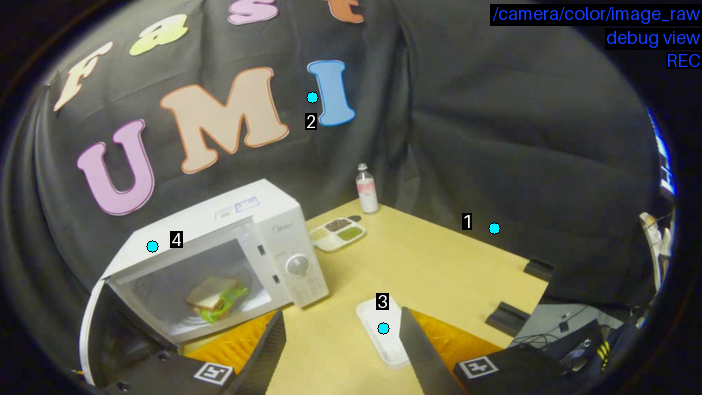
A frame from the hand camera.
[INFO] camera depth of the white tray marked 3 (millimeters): 314
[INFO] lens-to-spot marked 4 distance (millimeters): 293
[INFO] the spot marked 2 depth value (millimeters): 722
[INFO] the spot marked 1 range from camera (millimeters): 868
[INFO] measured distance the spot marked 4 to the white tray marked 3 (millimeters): 460
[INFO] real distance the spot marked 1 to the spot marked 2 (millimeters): 963
